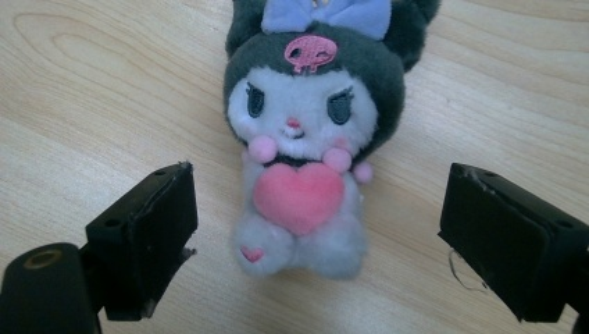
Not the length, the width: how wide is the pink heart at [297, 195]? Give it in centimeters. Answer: 3 cm.
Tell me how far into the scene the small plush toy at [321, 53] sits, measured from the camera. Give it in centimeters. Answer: 11 cm.
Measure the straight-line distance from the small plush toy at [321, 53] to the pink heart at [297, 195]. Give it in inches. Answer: 2 in.
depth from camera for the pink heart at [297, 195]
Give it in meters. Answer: 0.10 m.
